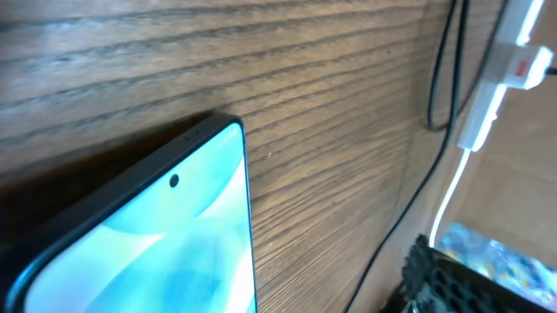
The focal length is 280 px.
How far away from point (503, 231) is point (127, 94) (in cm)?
98.2

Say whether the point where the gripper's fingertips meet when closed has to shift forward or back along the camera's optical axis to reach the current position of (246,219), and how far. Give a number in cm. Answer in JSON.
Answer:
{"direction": "forward", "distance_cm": 1.8}

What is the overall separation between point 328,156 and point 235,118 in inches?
3.32

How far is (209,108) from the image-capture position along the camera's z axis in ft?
0.316

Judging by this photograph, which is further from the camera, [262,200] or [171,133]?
[262,200]

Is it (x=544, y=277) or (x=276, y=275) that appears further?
(x=544, y=277)

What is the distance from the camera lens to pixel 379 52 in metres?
0.164

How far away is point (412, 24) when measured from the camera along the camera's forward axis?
0.180 meters

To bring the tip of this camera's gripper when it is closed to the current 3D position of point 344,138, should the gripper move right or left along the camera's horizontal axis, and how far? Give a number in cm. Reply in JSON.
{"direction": "right", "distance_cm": 4.0}

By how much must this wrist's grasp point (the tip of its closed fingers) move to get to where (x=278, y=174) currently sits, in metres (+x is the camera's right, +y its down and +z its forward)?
(0.000, -0.025, 0.042)

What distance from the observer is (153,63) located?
79mm

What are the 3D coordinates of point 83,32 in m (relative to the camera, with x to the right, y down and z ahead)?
(-0.046, -0.029, 0.065)

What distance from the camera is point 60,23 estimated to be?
62 mm

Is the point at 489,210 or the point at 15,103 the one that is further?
the point at 489,210

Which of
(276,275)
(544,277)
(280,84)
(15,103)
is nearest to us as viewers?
(15,103)

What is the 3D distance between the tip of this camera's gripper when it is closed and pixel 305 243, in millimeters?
94

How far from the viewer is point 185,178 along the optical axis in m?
0.077

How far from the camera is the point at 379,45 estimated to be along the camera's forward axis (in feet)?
0.528

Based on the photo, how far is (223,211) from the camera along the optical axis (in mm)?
98

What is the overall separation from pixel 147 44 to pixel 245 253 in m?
0.087

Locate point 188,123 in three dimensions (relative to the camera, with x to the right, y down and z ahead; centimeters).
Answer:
(-3.0, -1.1, 9.3)

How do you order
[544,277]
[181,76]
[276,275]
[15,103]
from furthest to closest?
1. [544,277]
2. [276,275]
3. [181,76]
4. [15,103]

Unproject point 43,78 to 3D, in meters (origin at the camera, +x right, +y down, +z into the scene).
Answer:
(-0.053, -0.018, 0.063)

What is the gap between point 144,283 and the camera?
2.89 inches

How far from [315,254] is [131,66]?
0.171 meters

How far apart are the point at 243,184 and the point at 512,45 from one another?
418 mm

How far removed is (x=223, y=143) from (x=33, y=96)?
4.7 cm
